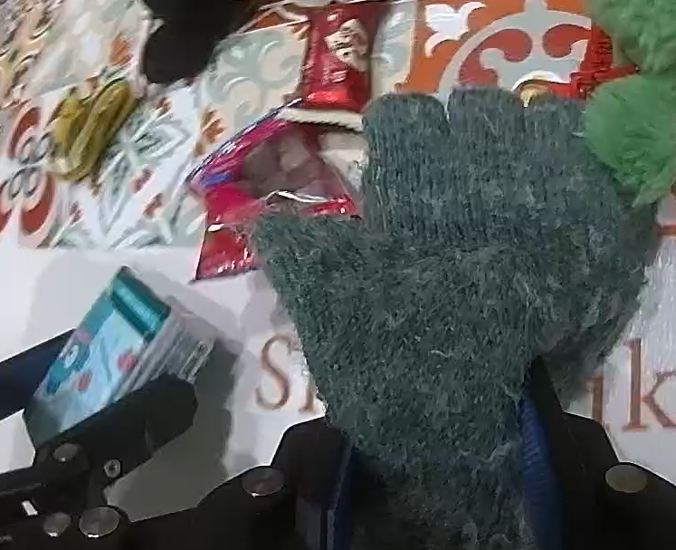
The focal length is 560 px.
Prompt: How much deeper does the spot at pixel (195, 222) sit in the image than the spot at pixel (482, 344)? Use meters.
Response: Roughly 0.108 m

Prompt: is the spot at pixel (324, 17) behind the dark green knit glove at (460, 294) depth-wise
Yes or no?
Response: Yes

Prompt: For this photo, is the spot at pixel (107, 13) or the spot at pixel (380, 358) closer to the camera?
Response: The spot at pixel (380, 358)

Prompt: what depth is the spot at pixel (396, 276) at
Use meters.
Response: Roughly 0.116 m

